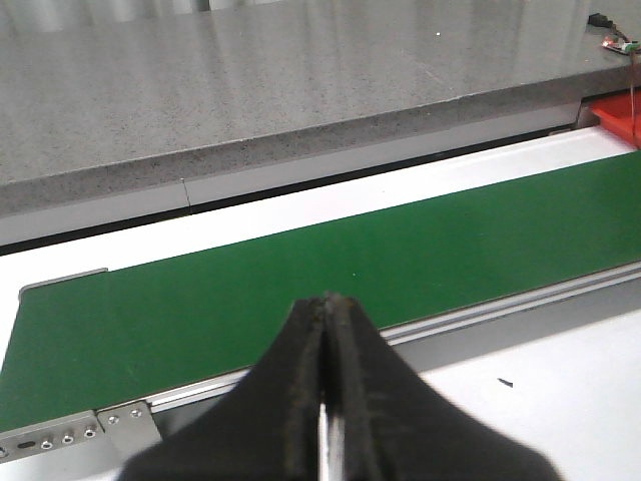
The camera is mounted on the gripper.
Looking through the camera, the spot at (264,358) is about 8.9 cm away.
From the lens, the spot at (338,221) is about 50.4 cm away.
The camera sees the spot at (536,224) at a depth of 47.8 cm.
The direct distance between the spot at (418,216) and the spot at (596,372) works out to 20.6 cm.
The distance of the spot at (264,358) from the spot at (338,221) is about 41.7 cm.
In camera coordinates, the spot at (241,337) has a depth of 39.3 cm.
